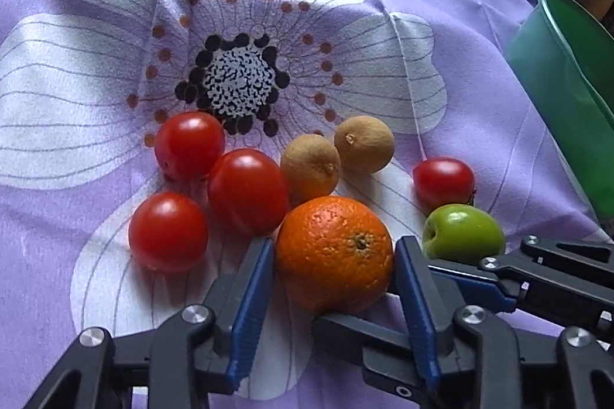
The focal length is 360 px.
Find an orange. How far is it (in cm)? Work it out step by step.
Location: (334, 245)
Opposite edges: (275, 255), (392, 255)
Size in the image = 392 - 275 = 117 px
Actual size ≈ 3.7 cm
Distance from the camera = focal length * actual size / size in the image = 360 * 3.7 / 117 = 11.4 cm
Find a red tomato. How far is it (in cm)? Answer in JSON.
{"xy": [246, 189], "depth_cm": 11.7}
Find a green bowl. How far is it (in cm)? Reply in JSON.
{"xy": [591, 97], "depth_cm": 16.8}
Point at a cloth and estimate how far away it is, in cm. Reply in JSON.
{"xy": [48, 13], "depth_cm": 10.6}
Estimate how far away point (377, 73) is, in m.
0.182
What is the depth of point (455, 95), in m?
0.201
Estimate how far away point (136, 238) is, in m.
0.098
